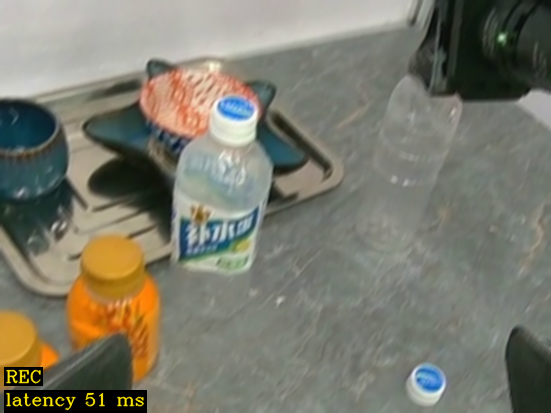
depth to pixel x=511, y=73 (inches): 16.1
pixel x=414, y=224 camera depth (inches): 24.5
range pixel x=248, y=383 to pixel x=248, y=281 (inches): 4.1
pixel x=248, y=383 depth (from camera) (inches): 20.1
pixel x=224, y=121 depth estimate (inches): 16.9
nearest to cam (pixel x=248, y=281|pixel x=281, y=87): pixel x=248, y=281
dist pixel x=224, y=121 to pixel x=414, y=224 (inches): 10.5
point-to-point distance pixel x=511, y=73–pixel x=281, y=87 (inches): 17.5
